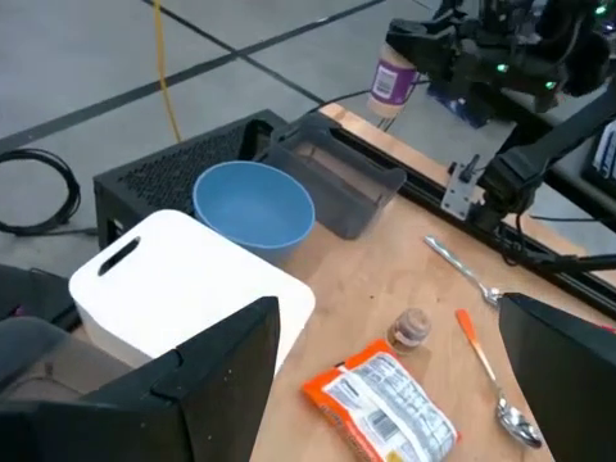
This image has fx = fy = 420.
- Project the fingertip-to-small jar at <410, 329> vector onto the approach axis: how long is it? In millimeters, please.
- ~330 mm.
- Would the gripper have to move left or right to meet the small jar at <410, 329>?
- Right.
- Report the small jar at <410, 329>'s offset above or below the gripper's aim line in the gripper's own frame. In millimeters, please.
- 218 mm down.
